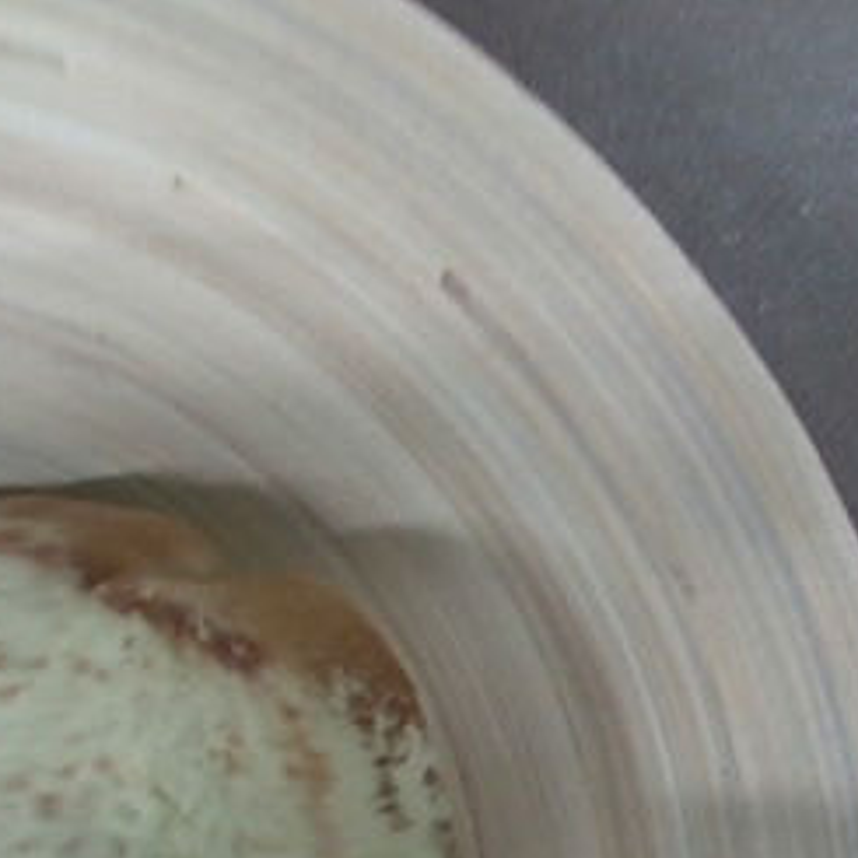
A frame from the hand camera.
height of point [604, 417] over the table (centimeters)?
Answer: It's 3.3cm up.
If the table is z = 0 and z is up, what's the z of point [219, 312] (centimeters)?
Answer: It's 2.9cm up.
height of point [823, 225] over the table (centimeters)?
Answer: Its height is 0.0cm.
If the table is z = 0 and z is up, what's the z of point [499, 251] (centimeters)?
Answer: Its height is 3.5cm.
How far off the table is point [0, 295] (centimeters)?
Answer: It's 2.8cm up.
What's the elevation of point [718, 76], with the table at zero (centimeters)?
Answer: Its height is 0.0cm.
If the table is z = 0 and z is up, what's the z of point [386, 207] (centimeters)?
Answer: It's 3.5cm up.
